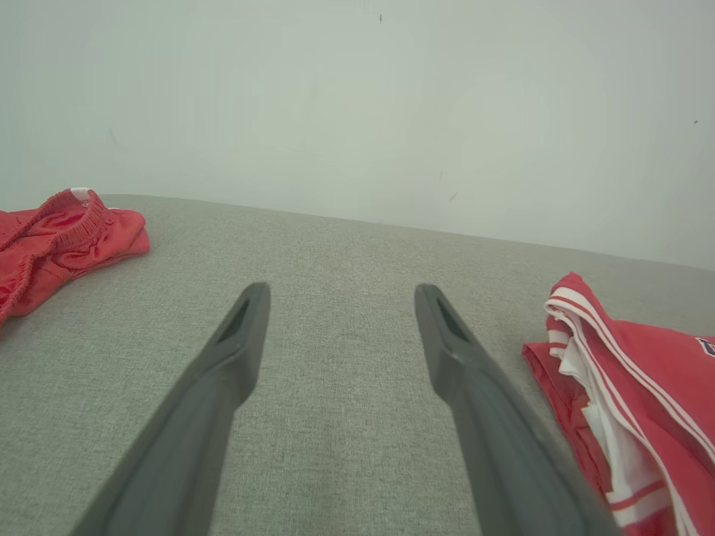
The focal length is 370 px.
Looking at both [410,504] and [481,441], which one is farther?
[410,504]

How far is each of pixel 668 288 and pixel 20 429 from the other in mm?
625

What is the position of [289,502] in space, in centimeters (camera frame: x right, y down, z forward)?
(-3.3, 11.6, 16.9)

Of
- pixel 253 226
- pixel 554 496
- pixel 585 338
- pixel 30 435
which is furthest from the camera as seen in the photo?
pixel 253 226

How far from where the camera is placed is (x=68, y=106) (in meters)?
0.538

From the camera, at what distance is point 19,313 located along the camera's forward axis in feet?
0.737

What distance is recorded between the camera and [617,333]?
0.843 ft

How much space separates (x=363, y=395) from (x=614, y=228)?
71.5 cm

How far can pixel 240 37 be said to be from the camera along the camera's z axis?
0.524m

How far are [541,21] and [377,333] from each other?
56.3cm

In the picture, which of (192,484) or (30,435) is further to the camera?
(30,435)

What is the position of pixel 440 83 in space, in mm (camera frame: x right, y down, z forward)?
(130, -287, 579)

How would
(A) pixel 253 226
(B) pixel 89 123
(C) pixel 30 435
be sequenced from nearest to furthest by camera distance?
(C) pixel 30 435 → (A) pixel 253 226 → (B) pixel 89 123

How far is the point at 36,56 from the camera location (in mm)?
502

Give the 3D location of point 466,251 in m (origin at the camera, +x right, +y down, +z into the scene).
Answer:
(0.128, -0.018, 0.431)

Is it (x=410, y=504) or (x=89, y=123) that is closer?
(x=410, y=504)

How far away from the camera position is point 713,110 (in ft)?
2.077

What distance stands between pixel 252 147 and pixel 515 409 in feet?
1.998

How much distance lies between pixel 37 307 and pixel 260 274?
0.166 m

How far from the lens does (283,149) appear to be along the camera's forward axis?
0.601 metres

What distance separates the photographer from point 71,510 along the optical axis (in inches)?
5.76

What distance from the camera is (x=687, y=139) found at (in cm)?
65.3

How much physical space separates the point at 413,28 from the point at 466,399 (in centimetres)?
60.4
